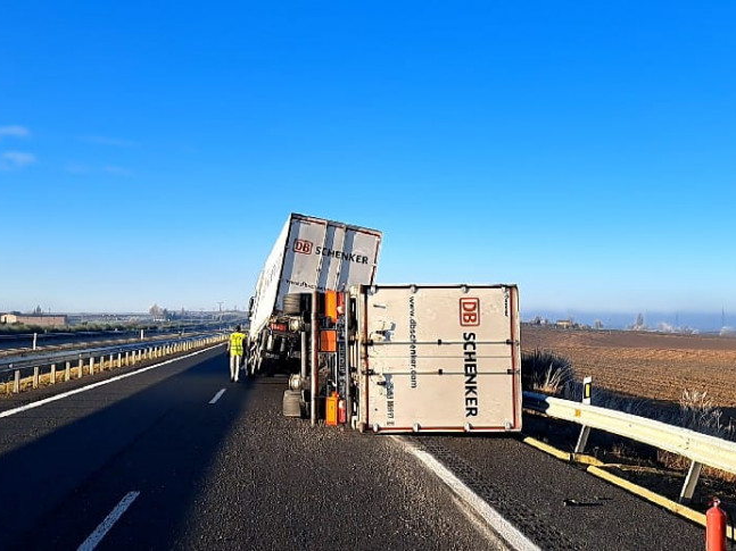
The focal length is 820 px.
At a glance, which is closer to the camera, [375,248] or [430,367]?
[430,367]

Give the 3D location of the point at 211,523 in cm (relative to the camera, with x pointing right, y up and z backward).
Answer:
(-125, -198, -651)

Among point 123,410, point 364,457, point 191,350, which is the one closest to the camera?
point 364,457

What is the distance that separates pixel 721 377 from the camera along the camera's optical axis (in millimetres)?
34980

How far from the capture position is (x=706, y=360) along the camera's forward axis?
2030 inches

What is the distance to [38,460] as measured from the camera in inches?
364

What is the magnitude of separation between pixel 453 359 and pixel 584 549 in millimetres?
4930

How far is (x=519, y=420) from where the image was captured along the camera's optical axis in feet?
35.1

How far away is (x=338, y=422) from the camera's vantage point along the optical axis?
11.7m

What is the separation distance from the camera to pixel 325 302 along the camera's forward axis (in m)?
12.0

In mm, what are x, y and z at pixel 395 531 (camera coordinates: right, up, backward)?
(209, -1987, -6383)

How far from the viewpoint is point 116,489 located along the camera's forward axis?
7725 mm

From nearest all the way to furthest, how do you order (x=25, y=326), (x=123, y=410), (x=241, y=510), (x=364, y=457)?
1. (x=241, y=510)
2. (x=364, y=457)
3. (x=123, y=410)
4. (x=25, y=326)

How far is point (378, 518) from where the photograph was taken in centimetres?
678

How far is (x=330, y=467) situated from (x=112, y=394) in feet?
33.4

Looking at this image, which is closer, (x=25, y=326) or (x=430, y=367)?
(x=430, y=367)

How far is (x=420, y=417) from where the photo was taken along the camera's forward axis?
1059 cm

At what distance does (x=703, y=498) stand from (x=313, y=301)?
5886 millimetres

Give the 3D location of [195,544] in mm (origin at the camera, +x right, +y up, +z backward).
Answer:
(-1246, -1940, -5864)

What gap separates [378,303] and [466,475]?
2.89 metres

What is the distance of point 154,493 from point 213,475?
1.03 m

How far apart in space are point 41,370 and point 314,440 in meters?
19.1

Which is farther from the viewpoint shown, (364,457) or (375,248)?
(375,248)
